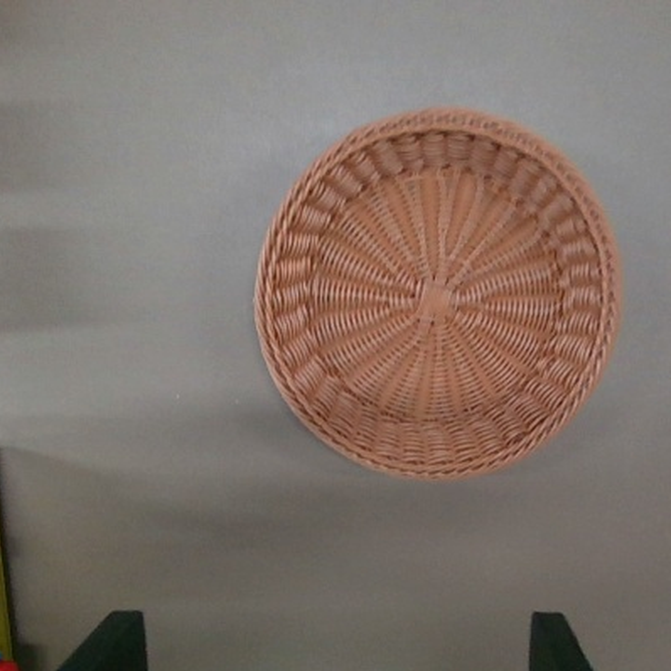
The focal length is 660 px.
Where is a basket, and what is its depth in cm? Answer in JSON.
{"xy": [439, 279], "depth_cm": 56.0}
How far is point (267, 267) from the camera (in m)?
0.514
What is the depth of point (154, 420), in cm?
59.3
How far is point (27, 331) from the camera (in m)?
0.573
